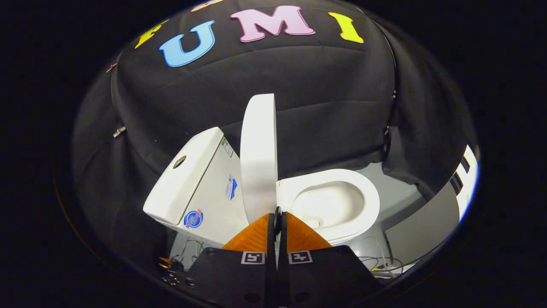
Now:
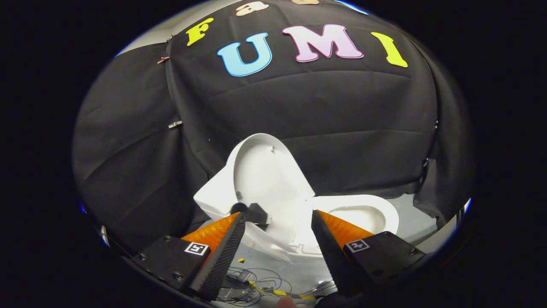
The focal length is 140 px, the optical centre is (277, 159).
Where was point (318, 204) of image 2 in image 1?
[284, 187]
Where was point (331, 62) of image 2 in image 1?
[279, 39]
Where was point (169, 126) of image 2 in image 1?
[114, 136]
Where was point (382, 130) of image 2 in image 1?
[337, 102]
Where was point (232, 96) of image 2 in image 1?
[172, 87]
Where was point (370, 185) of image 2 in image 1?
[333, 159]
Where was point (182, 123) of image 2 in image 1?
[126, 129]
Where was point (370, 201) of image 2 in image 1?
[339, 176]
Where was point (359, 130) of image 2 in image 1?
[312, 104]
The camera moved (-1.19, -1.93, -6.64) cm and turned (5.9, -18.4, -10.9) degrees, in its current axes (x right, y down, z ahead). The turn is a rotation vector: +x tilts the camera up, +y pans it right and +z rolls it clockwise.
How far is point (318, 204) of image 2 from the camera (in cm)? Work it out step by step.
In image 1: (284, 187)
Lens distortion: too large to triangulate
Depth by eye ≈ 55.3 cm
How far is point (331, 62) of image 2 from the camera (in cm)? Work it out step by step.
In image 1: (279, 39)
Lens distortion: too large to triangulate
Depth by eye ≈ 47.5 cm
